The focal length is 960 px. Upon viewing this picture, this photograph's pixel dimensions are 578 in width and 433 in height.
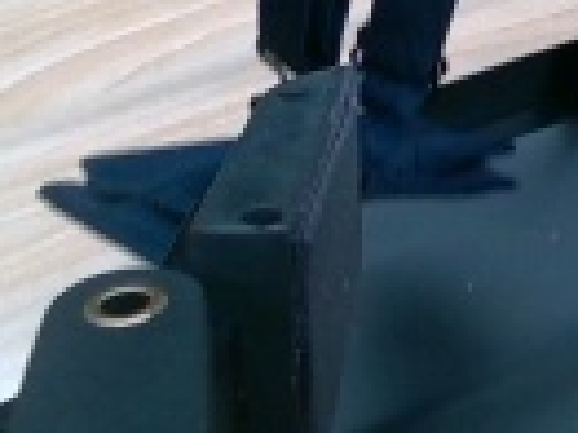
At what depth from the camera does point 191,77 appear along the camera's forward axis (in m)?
0.36

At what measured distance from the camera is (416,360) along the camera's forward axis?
0.29 metres

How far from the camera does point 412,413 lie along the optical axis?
0.28 m

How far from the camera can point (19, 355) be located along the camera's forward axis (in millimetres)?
307

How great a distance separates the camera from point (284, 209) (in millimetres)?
76

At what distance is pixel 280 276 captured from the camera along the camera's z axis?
0.07 m

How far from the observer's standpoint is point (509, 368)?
28.4cm

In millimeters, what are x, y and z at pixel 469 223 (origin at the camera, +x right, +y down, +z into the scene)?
(59, 2, 310)

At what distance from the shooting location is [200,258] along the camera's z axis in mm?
75

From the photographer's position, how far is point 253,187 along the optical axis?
0.264 feet

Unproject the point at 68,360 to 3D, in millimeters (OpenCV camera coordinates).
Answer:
(-14, 9, 67)
